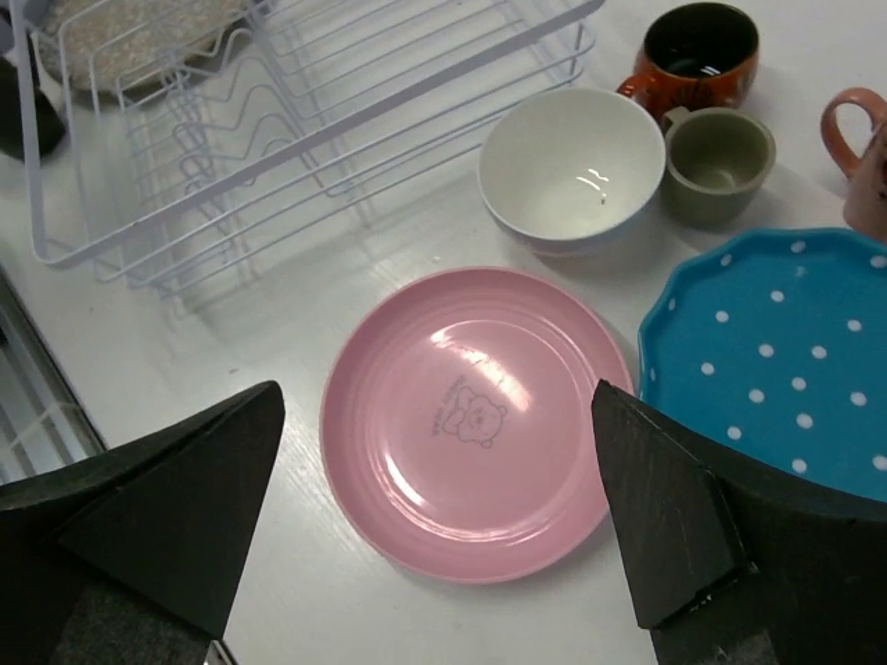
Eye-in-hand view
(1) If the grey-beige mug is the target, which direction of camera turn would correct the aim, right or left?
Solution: right
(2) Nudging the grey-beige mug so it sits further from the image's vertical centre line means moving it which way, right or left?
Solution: right
